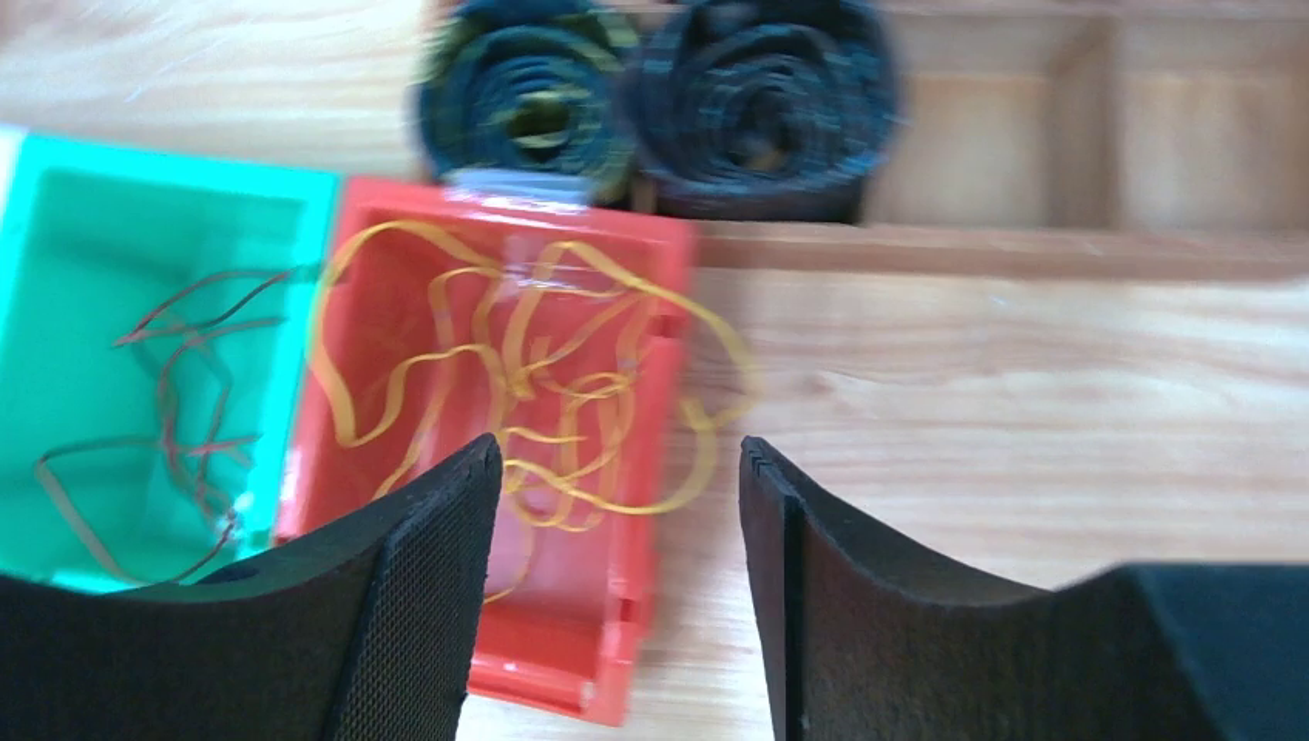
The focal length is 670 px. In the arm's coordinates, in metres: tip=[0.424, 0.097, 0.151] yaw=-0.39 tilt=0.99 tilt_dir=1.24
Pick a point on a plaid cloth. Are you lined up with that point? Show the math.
Plaid cloth: pixel (757, 93)
Where the gripper would land if lowered straight down: (645, 453)
Gap right in the image ≈ 0.039 m
Gap up in the image ≈ 0.138 m
Image right, in the arm's axes = (cos(yaw), sin(yaw)) = (cos(-0.39), sin(-0.39)) = (0.925, -0.380)
Image up, in the arm's axes = (-sin(yaw), cos(yaw)) = (0.380, 0.925)
Move = gap right × image right + gap up × image up = 0.039 × (0.925, -0.380) + 0.138 × (0.380, 0.925) = (0.089, 0.113) m
New position = tip + move = (0.424, 0.097) + (0.089, 0.113) = (0.513, 0.210) m
Distance to move = √(0.089² + 0.113²) = 0.144 m
Lined up (within 0.02 m)? 0.144 ≥ 0.02, so no
